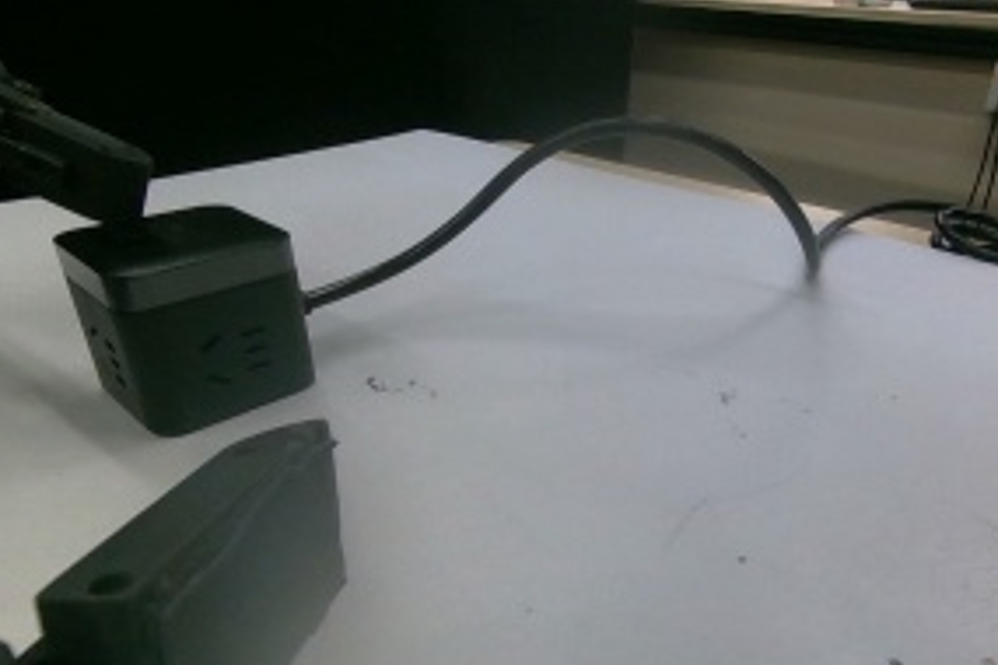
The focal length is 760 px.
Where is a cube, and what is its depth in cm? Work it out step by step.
Location: (190, 313)
Endpoints: (166, 214), (217, 421)
Span in pixels = sqrt((217 - 166)^2 + (421 - 214)^2) = 213 px
Real span ≈ 7.2 cm
Distance = focal length * real span / span in pixels = 760 * 7.2 / 213 = 25.7 cm
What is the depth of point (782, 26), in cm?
147.0
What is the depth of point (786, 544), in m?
0.21
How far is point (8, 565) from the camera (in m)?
0.20
